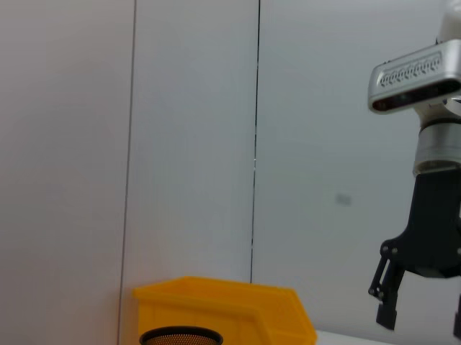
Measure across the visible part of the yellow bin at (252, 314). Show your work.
Actual size ≈ 24.0 cm
Opposite edges: (139, 303), (310, 322)
Apparent size = sqrt((310 - 139)^2 + (322 - 303)^2) = 172 px
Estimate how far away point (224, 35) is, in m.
0.889
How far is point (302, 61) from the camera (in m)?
0.967
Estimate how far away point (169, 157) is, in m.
0.727
